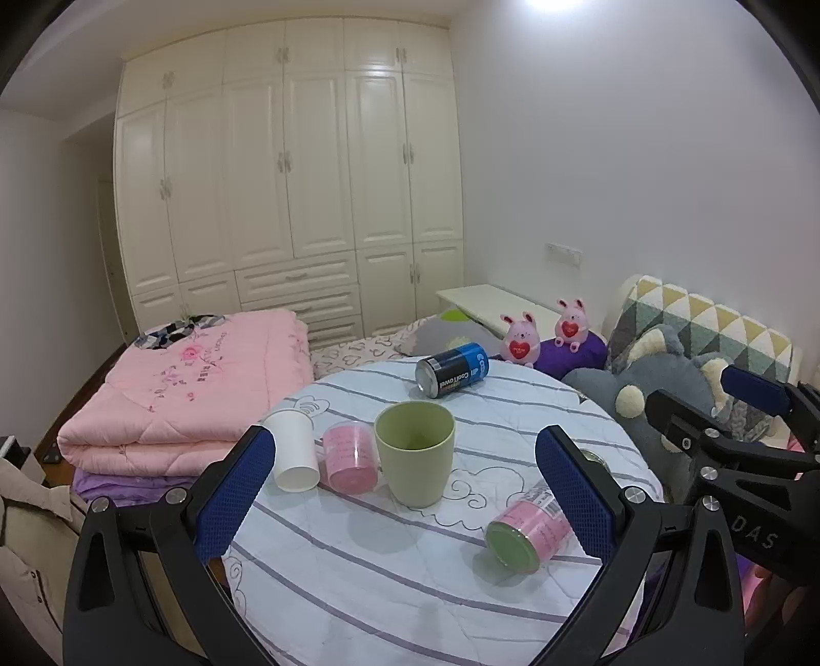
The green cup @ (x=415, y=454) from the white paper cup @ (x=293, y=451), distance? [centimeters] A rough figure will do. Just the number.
15
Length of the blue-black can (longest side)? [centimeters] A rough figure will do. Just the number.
13
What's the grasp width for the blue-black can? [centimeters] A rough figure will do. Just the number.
6
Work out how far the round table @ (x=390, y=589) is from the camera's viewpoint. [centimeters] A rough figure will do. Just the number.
21
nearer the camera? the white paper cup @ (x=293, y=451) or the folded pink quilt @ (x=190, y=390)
white paper cup
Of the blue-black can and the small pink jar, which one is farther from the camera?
blue-black can
